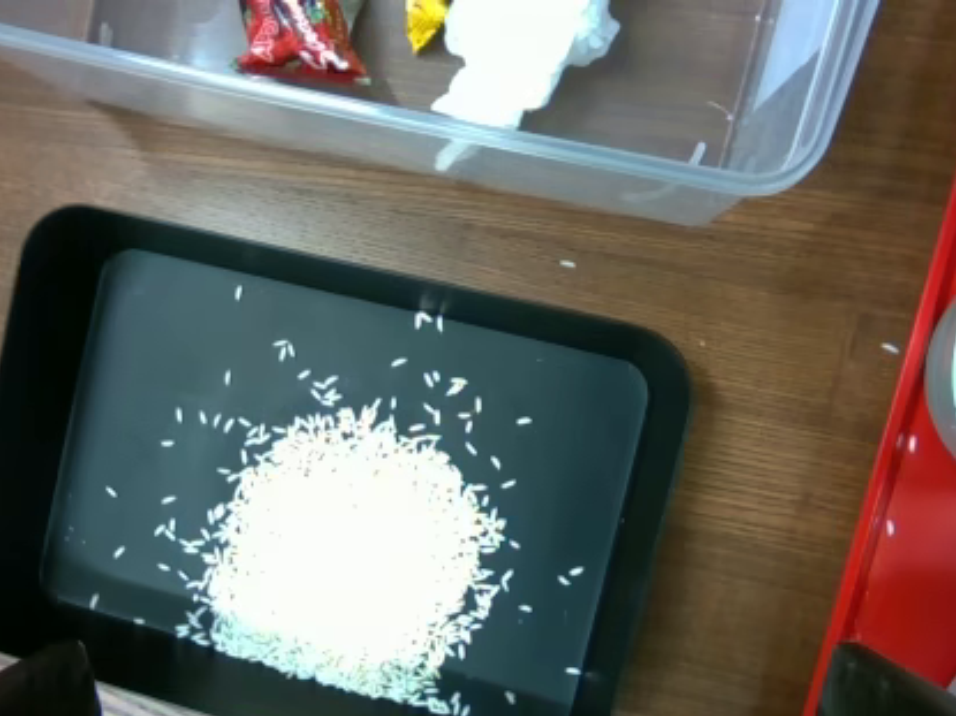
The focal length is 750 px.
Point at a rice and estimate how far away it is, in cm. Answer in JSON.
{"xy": [348, 542], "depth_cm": 32.2}
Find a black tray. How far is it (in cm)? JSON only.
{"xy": [1, 461], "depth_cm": 31.4}
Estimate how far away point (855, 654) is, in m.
0.09
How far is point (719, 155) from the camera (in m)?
0.30
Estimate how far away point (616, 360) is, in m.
0.31
